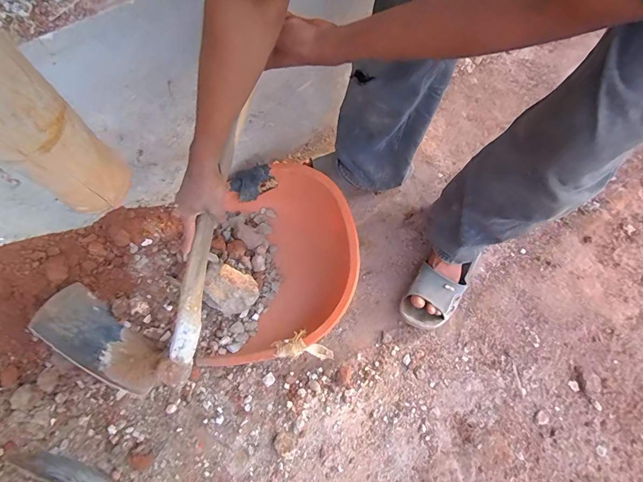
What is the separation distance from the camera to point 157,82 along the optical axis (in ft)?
2.00

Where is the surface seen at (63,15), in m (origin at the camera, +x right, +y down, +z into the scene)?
(-0.337, -0.294, 0.481)

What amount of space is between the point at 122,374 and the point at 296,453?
36.6 centimetres

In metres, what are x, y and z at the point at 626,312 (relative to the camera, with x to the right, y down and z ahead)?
(0.657, 0.155, 0.794)

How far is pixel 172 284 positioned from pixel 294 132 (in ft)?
1.52

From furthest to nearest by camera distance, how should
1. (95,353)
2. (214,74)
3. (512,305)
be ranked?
(512,305) > (95,353) > (214,74)

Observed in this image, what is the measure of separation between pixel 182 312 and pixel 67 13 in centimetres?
46.2

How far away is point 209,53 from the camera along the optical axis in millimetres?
408

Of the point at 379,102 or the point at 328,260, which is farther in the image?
the point at 328,260

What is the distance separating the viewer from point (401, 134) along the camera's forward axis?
30.56 inches

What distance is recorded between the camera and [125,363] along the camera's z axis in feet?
2.16

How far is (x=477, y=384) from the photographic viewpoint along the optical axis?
2.521 feet

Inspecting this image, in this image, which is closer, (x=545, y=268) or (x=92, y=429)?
(x=92, y=429)

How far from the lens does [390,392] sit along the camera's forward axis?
2.531 feet

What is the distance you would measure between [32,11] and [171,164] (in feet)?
1.07

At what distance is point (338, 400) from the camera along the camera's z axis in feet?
2.51

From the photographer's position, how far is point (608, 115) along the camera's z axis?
40.2cm

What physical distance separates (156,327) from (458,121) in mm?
882

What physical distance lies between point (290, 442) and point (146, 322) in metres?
0.38

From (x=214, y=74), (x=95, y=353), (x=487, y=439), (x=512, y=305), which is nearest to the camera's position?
(x=214, y=74)

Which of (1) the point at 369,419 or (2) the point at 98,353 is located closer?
(2) the point at 98,353

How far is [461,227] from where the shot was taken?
70.5 cm

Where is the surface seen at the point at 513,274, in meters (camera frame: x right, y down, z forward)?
(0.446, 0.077, 0.855)
